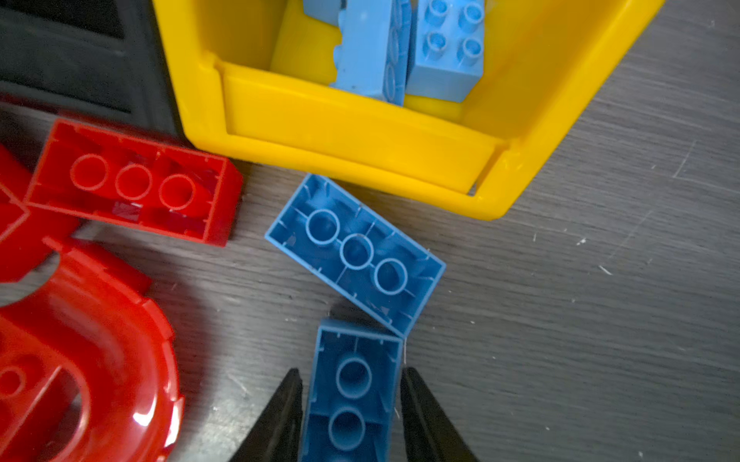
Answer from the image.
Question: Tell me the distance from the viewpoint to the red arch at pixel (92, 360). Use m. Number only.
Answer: 0.093

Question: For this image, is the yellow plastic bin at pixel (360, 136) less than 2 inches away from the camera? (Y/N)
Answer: N

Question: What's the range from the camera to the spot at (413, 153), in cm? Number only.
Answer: 8.9

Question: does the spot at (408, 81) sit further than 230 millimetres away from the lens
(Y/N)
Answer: N

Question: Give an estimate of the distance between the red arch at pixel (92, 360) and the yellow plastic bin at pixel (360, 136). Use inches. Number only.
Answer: 4.8

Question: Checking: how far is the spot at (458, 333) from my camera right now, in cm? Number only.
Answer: 12.1

